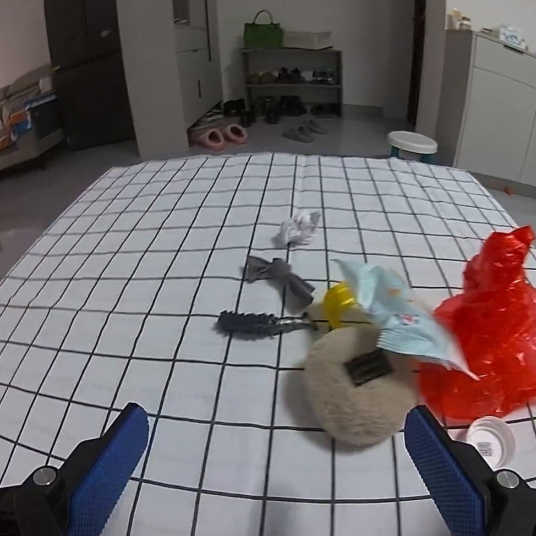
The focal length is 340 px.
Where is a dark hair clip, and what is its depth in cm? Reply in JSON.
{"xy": [260, 325], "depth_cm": 25.1}
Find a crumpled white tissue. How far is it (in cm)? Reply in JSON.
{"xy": [299, 227], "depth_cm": 32.3}
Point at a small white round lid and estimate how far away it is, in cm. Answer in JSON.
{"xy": [491, 439], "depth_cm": 18.5}
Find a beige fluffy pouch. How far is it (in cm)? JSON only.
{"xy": [353, 391], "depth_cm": 17.8}
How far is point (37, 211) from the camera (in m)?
1.59
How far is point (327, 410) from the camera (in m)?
0.18
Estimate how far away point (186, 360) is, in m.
0.24
